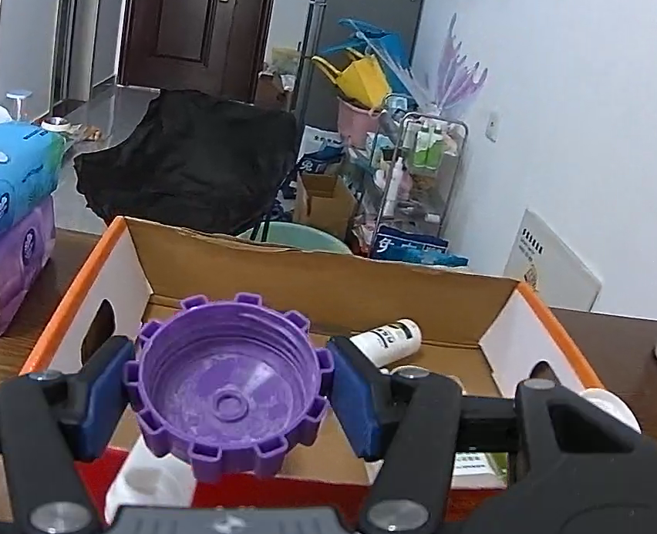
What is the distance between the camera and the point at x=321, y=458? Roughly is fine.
I'd estimate 0.34 m.
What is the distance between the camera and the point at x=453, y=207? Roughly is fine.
I'd estimate 2.03 m.
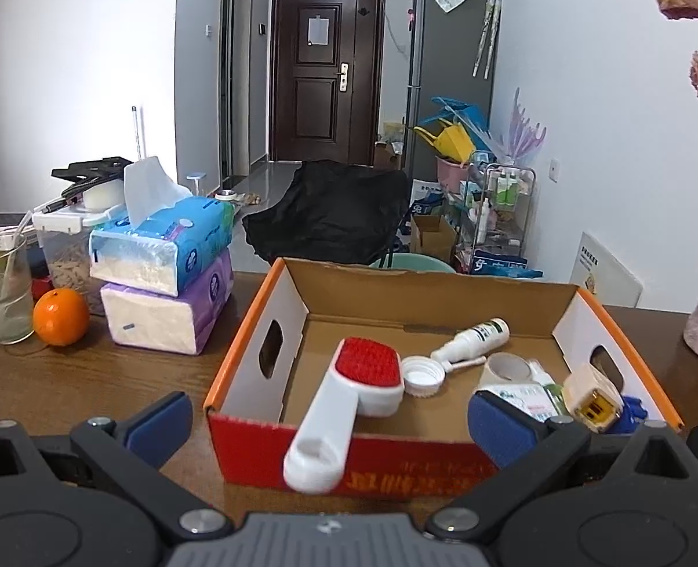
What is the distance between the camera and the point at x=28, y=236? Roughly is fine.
I'd estimate 0.40 m.
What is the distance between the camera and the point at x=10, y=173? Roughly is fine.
I'd estimate 2.49 m.
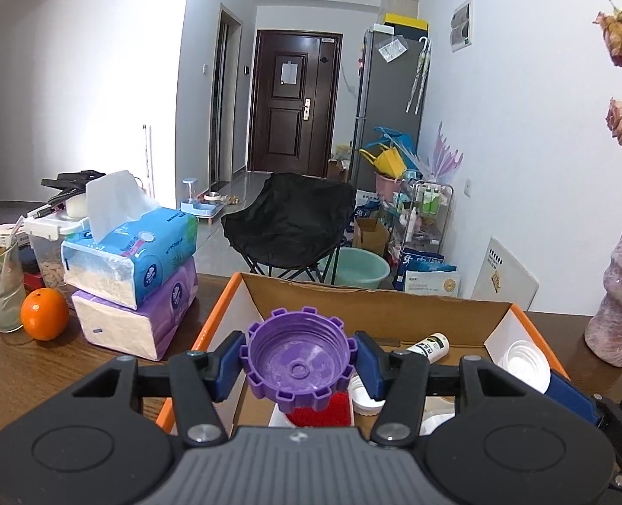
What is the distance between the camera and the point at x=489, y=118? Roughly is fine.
I'd estimate 1.33 m.
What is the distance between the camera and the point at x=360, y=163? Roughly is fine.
I'd estimate 2.74 m.
